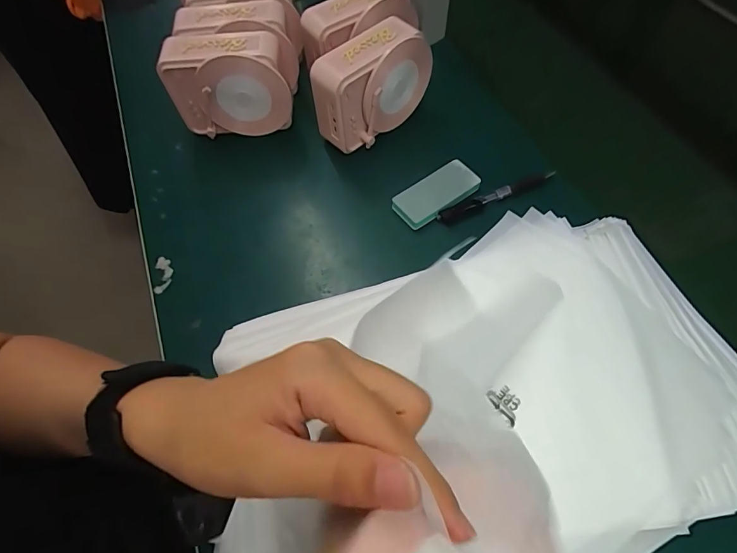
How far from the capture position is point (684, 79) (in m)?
0.667

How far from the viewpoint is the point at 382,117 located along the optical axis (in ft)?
1.516

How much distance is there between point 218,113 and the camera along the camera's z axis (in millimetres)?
471

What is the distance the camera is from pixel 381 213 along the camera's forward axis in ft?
1.449

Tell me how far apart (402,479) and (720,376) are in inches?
11.48

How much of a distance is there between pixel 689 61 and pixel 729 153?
16.7 cm

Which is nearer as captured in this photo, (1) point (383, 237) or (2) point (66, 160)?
(1) point (383, 237)

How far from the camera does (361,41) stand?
1.387 feet

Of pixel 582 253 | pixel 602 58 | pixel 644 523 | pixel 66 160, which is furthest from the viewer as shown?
pixel 66 160

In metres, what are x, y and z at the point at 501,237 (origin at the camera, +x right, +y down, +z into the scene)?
(0.114, -0.033, 0.347)

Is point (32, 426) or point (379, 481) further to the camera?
point (32, 426)

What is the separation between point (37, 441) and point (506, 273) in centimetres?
34.9

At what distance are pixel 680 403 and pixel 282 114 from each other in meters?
0.462

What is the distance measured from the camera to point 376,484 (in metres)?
0.136

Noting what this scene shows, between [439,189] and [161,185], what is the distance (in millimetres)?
319

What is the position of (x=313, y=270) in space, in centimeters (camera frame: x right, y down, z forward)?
(-5.4, -0.6, 40.2)

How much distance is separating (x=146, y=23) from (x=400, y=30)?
493 millimetres

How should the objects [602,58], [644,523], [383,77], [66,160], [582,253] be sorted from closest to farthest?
1. [644,523]
2. [582,253]
3. [383,77]
4. [602,58]
5. [66,160]

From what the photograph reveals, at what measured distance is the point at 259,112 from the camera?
469mm

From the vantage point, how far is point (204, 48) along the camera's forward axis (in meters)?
0.423

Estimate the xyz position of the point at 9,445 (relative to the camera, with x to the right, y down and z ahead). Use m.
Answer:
(-0.226, 0.106, 0.257)

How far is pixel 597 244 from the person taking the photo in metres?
0.328

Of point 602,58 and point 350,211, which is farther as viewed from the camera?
point 602,58
